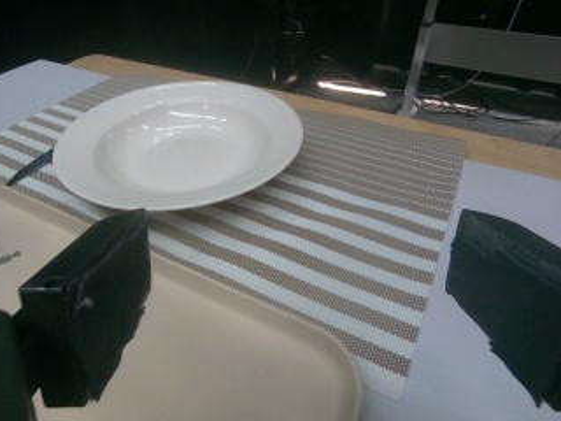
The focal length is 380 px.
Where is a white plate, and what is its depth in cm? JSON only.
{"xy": [179, 144], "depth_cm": 37.4}
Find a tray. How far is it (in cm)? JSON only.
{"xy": [227, 360], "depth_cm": 21.1}
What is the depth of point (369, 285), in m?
0.249
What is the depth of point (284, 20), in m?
1.757
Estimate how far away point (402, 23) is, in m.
1.630
